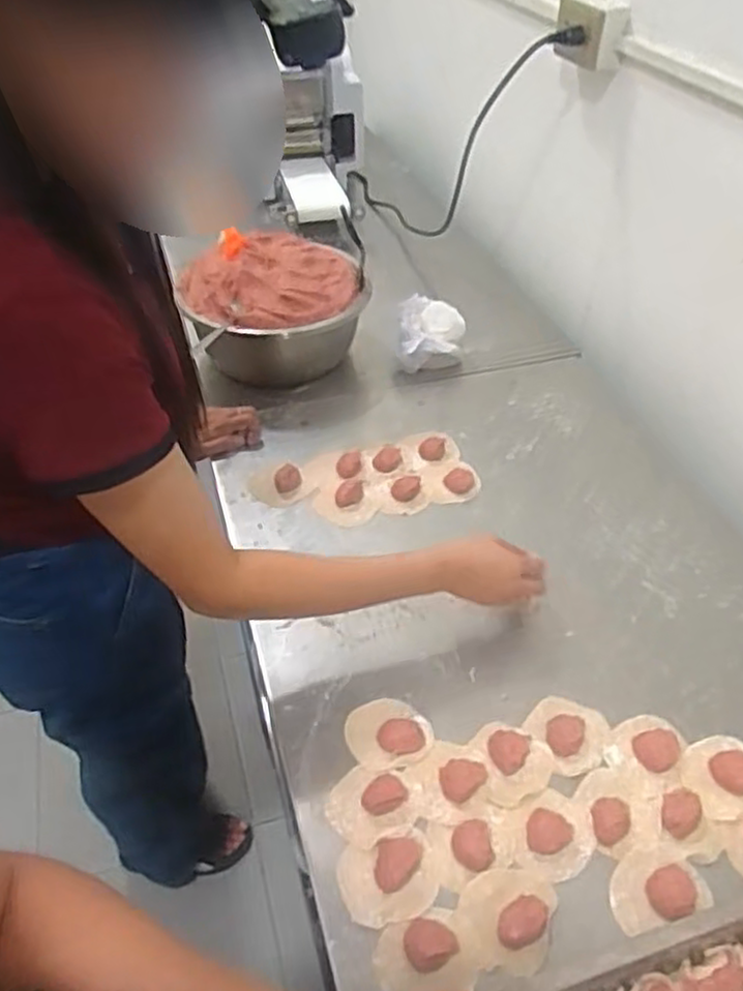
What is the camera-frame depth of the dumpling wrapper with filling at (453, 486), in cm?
98.5
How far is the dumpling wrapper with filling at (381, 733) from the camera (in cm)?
71.4
